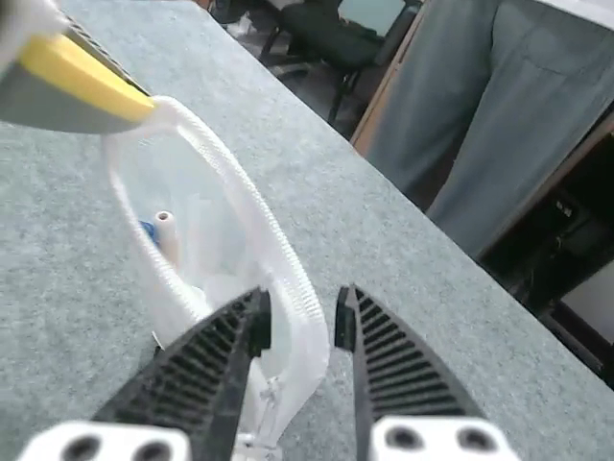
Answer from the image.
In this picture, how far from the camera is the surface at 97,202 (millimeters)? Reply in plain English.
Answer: The surface at 97,202 appears at a camera distance of 398 millimeters.
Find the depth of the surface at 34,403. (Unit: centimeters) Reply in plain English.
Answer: The distance from the camera to the surface at 34,403 is 27.5 centimeters.
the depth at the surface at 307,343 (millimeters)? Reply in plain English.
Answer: The camera is separated from the surface at 307,343 by 168 millimeters.
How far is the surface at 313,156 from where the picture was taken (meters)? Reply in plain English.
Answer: Seen from the camera, the surface at 313,156 lies at a depth of 0.572 meters.
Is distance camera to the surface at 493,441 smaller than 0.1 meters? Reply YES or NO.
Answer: YES
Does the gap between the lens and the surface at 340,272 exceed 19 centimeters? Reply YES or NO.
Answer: YES
